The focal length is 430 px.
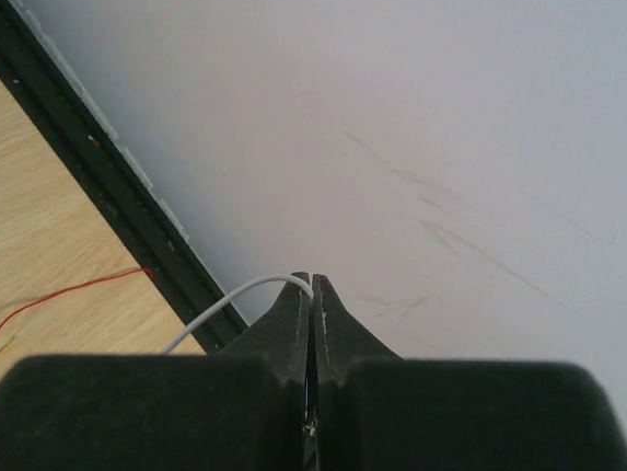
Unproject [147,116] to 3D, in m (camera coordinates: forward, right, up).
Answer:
(0.406, -0.157, 0.112)

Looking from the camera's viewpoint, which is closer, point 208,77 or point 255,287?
point 208,77

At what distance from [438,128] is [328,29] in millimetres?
86

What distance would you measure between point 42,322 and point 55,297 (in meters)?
0.02

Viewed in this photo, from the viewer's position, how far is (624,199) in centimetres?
20.6

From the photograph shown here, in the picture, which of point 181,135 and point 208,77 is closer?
point 208,77

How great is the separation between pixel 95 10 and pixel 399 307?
356 mm

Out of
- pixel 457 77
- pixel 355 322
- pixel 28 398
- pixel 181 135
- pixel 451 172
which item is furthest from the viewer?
pixel 181 135

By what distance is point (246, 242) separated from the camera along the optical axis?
0.42m

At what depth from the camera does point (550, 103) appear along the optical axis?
0.662ft

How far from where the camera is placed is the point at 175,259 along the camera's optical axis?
46.4cm

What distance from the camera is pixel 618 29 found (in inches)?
6.78

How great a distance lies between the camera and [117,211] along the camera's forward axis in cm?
43.0

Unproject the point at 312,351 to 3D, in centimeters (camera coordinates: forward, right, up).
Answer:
(8.3, 0.0, -2.2)

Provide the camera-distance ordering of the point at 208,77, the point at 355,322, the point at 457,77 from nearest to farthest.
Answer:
the point at 355,322 → the point at 457,77 → the point at 208,77

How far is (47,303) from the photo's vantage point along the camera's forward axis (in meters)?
0.35

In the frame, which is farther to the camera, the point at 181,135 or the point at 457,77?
the point at 181,135

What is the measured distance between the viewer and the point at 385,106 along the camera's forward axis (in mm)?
255

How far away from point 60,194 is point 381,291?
0.29m

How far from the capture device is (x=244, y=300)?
488 mm

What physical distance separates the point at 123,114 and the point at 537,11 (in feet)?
1.24

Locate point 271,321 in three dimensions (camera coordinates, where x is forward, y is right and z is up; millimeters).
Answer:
(97, -9, -19)

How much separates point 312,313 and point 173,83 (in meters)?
0.32
